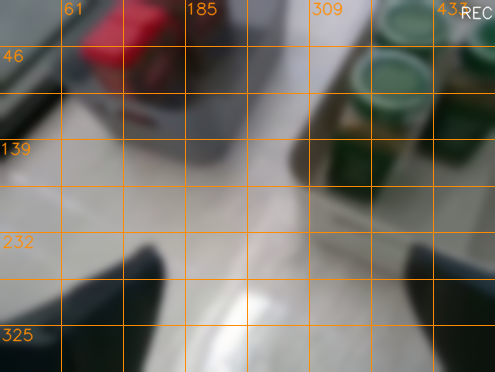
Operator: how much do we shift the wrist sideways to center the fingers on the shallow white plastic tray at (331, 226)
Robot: right 4.1 cm
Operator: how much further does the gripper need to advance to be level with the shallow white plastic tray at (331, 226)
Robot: ~11.5 cm
